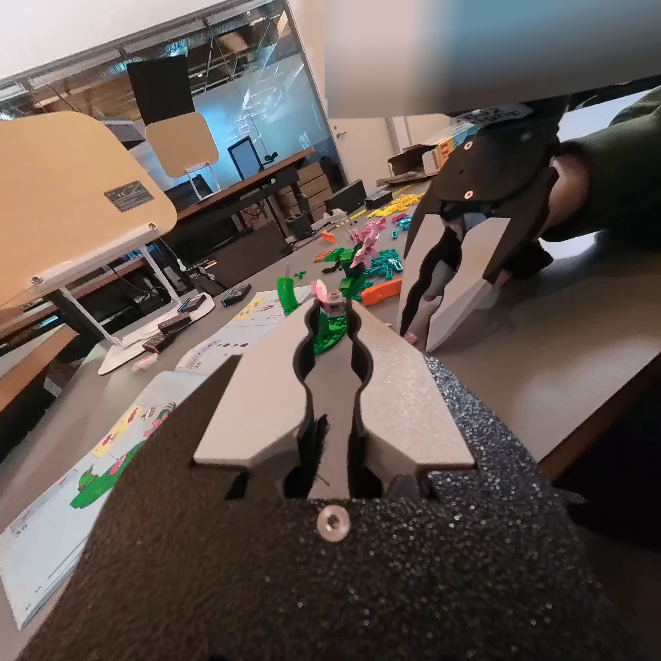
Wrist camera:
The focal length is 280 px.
<question>distance from camera to the spot at 140,644, in meters?</question>
<answer>0.038 m</answer>
<question>Determine whether the spot at 213,324 is located at a distance greater than 1 m from the camera. Yes or no?</question>
<answer>No</answer>
<question>Along the viewing direction, how far away is the spot at 121,239, in meters?</question>
<answer>0.475 m</answer>
<question>Between the spot at 164,84 and the spot at 436,210, what's closest to the camera?</question>
<answer>The spot at 436,210</answer>
